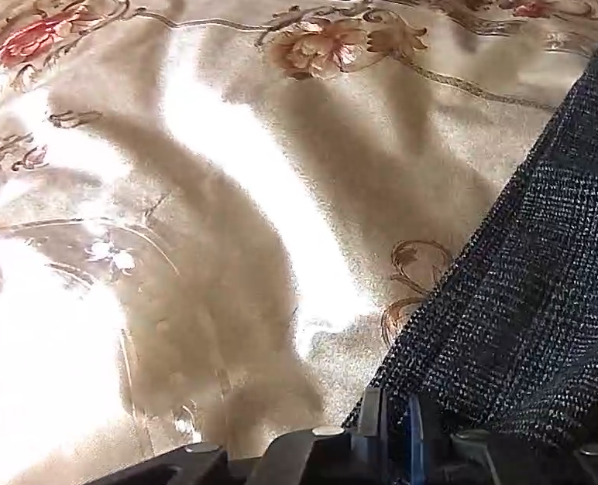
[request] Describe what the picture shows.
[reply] A black gripper is at the edge of a dark woven cloth lying on a shiny, cream-coloured fabric with a floral pattern, lit by bright patches of light.
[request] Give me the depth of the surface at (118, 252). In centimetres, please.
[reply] 23.4
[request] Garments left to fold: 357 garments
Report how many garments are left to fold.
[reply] There are 357 garments left to fold.
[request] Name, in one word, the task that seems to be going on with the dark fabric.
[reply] folding
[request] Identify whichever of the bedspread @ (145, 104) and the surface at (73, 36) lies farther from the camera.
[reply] surface at (73, 36)
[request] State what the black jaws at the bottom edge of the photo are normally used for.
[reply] gripping and picking up objects
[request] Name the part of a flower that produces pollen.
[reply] the anther
